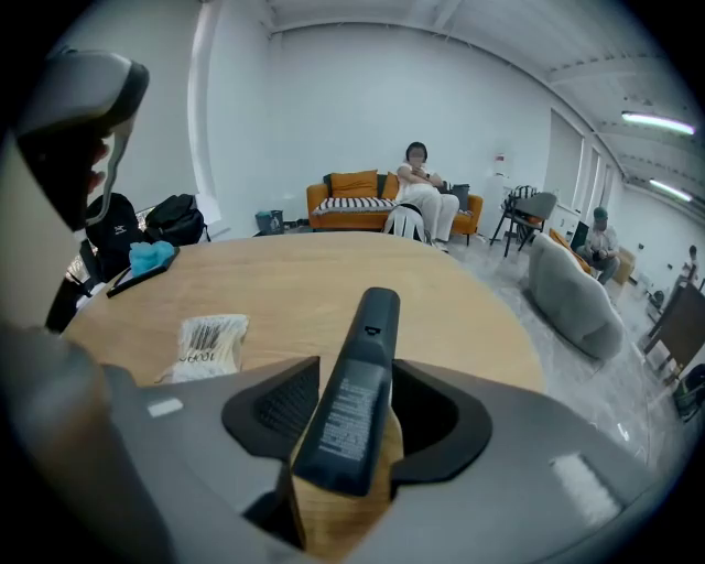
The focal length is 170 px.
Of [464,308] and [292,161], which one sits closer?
[464,308]

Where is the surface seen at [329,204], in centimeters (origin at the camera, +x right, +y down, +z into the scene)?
(-23.6, -68.4, 147.5)

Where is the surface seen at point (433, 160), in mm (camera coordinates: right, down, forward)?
(957, -1428, 1670)

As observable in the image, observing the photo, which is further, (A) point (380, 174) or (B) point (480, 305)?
(A) point (380, 174)

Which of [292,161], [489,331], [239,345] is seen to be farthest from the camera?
[292,161]

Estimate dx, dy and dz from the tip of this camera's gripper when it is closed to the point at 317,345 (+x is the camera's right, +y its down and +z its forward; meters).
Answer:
(-0.029, 0.012, 0.043)

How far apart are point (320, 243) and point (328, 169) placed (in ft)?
6.21

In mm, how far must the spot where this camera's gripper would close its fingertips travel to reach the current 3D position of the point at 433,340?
99

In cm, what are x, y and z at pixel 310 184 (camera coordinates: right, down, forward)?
(-56.1, -115.9, 188.1)

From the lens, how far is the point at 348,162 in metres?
1.74

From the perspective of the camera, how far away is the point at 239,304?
0.19 meters

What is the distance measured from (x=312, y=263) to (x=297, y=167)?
6.828ft

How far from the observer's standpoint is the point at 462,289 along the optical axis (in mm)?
225

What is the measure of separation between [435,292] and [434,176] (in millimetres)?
1867

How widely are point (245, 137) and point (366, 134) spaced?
1.29 metres

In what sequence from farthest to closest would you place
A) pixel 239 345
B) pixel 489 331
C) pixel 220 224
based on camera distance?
pixel 220 224 > pixel 489 331 > pixel 239 345

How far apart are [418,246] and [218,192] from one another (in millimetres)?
1508

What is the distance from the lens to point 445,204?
121.7cm

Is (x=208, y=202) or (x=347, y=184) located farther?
(x=347, y=184)

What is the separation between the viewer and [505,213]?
141.7 cm

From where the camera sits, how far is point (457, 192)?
1416 millimetres

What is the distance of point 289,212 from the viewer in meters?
2.05

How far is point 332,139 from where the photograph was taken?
5.224 ft

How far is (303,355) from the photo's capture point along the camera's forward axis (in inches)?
5.50

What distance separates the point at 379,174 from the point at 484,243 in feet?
5.05

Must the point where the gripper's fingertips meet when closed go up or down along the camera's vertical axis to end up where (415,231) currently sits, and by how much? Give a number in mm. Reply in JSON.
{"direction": "up", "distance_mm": 393}

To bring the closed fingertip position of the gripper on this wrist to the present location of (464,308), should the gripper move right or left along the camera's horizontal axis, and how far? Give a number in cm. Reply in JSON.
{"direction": "right", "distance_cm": 14.8}
